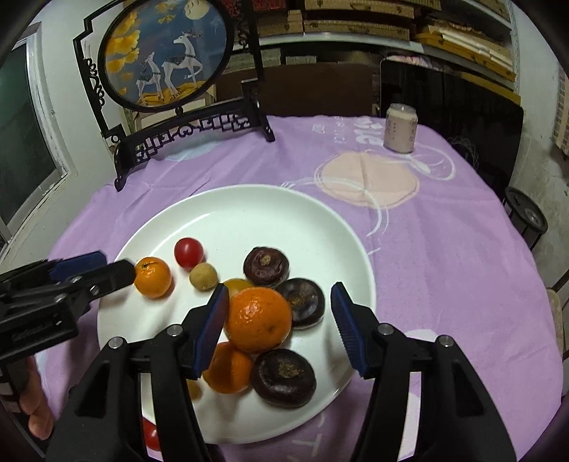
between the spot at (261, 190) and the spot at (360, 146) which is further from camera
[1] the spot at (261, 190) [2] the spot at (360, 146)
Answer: [2] the spot at (360, 146)
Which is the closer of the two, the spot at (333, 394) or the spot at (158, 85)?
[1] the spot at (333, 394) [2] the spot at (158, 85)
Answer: [1] the spot at (333, 394)
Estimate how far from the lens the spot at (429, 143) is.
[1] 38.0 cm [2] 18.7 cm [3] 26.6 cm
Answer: [1] 38.0 cm
